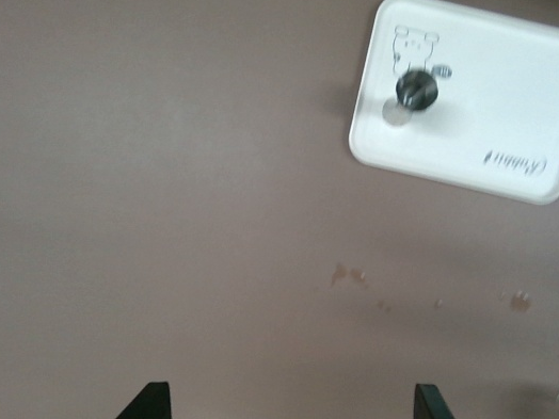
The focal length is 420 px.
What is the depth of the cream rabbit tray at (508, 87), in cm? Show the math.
Physical span ≈ 22.3 cm
Edges: (455, 184), (495, 14)
Span in pixels = √((495 − 455)² + (184 − 14)²) = 175 px
Depth = focal length × physical span ÷ span in pixels = 420 × 22.3 ÷ 175 = 53.5 cm
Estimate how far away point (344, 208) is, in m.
0.58
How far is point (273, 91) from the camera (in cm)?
55.7
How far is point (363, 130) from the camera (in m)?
0.56
